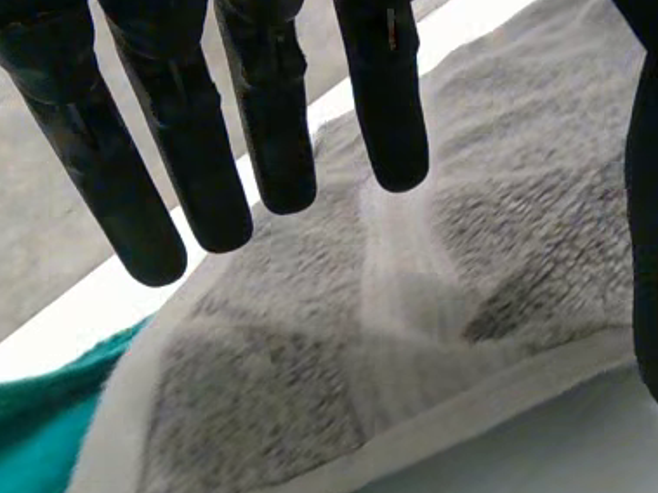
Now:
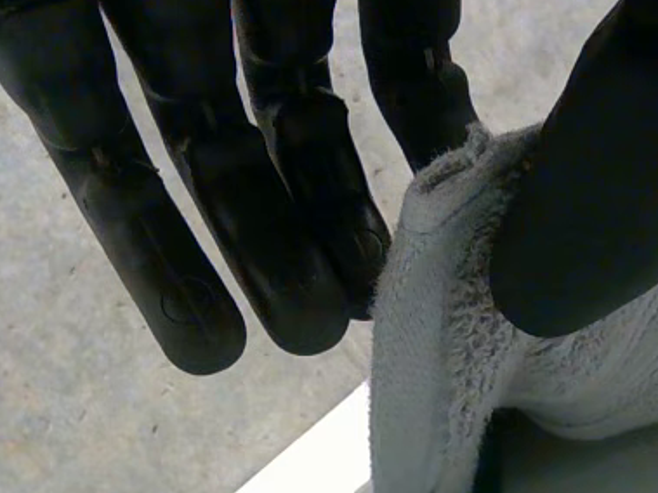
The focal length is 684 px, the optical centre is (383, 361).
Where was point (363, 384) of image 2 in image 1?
hidden
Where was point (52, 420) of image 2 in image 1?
out of view
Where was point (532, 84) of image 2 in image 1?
out of view
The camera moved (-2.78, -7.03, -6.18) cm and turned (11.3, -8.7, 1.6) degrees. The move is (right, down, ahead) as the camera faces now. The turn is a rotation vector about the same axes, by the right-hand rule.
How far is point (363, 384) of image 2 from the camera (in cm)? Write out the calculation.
Match in image 1: hidden, so can't triangulate
Depth by eye ≈ 71.7 cm
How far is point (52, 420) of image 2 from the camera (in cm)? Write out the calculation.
Match in image 1: out of view, so can't triangulate
Depth by eye ≈ 61.9 cm
